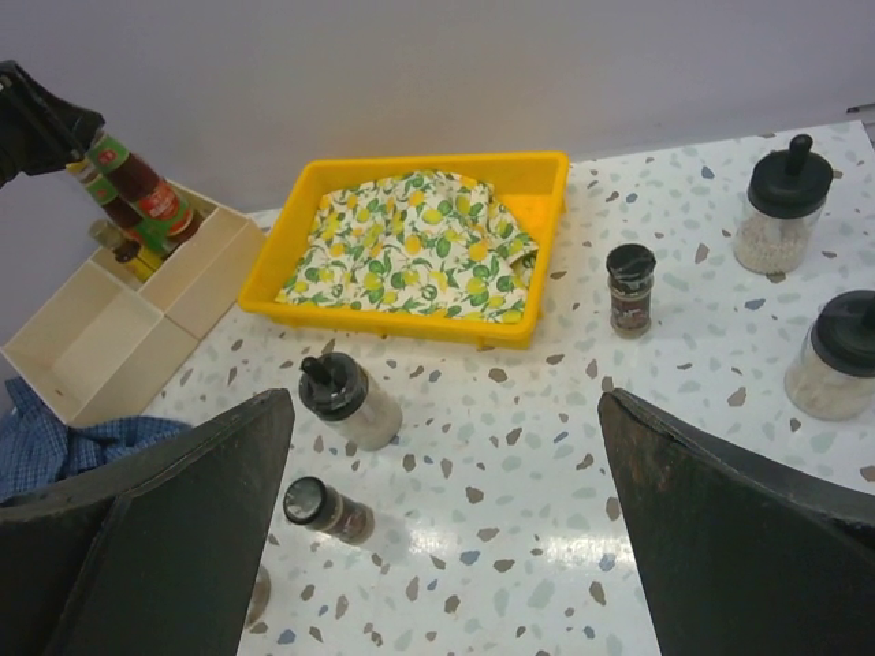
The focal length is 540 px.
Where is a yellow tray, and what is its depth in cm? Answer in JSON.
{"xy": [527, 181], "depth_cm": 66.5}
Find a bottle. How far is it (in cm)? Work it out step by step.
Position in the image: (134, 178)
Edge pixels: (95, 141), (192, 235)
Apparent size = √((192 − 95)² + (235 − 141)²) = 135 px
Physical size ≈ 15.9 cm
Distance from the camera = focal length × physical size ÷ apparent size = 540 × 15.9 ÷ 135 = 63.6 cm
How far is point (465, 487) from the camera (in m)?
0.52
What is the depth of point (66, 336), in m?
0.80
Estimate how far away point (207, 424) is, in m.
0.11
